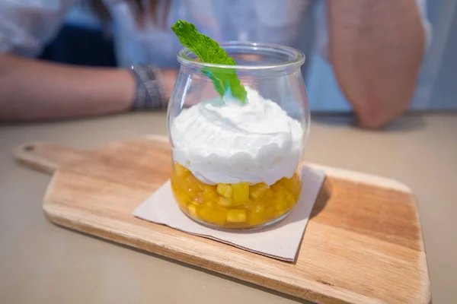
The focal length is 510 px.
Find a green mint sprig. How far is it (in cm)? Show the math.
Position in the image: (211, 57)
Edges: (177, 20), (245, 102)
Apparent span = √((245 − 177)² + (102 − 20)²) = 107 px
Real span ≈ 5.8 cm
Depth = focal length × real span / apparent span = 510 × 5.8 / 107 = 27.6 cm
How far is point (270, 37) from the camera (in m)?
0.53
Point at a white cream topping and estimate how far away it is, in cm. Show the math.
Position in the image: (237, 140)
Edges: (171, 137), (301, 144)
Apparent span = √((301 − 171)² + (144 − 137)²) = 130 px
Real span ≈ 7.0 cm
Depth = focal length × real span / apparent span = 510 × 7.0 / 130 = 27.5 cm
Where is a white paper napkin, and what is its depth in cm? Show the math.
Position in the image: (246, 240)
Edges: (133, 214), (307, 222)
Apparent span = √((307 − 133)² + (222 − 214)²) = 174 px
Real span ≈ 10.1 cm
Depth = focal length × real span / apparent span = 510 × 10.1 / 174 = 29.6 cm
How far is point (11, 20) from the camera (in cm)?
46.6
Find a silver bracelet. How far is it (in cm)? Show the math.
Position in the image: (148, 88)
Edges: (144, 65), (152, 108)
Apparent span = √((152 − 144)² + (108 − 65)²) = 44 px
Real span ≈ 4.2 cm
Depth = focal length × real span / apparent span = 510 × 4.2 / 44 = 48.7 cm
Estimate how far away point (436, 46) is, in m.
0.64
